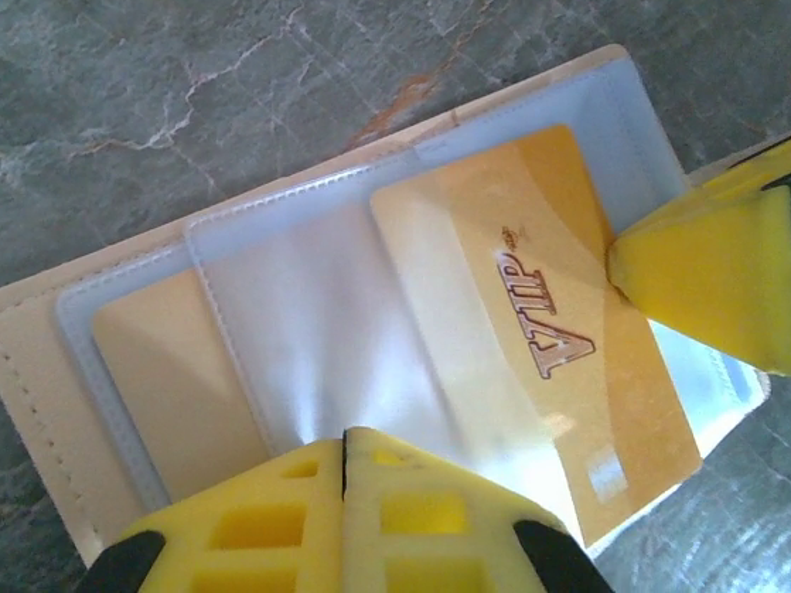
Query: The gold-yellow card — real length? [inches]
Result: 3.4 inches
